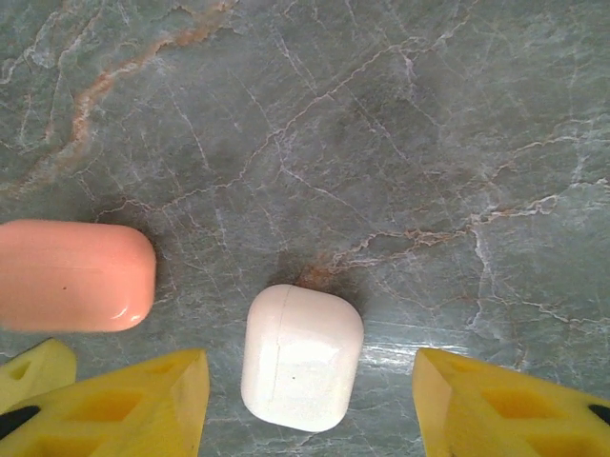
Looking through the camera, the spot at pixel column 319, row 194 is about 13.7 centimeters away.
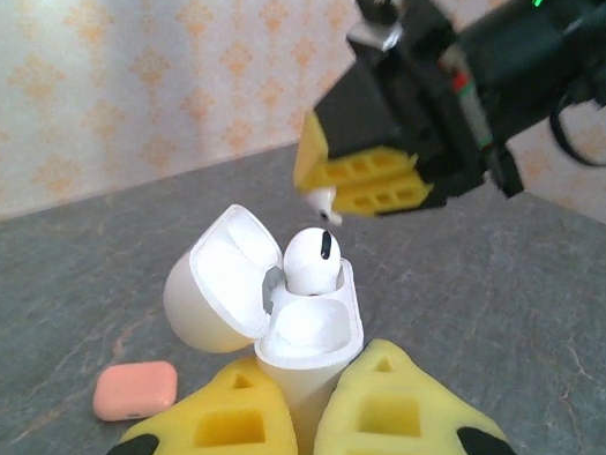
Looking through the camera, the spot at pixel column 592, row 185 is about 71.4 centimeters away.
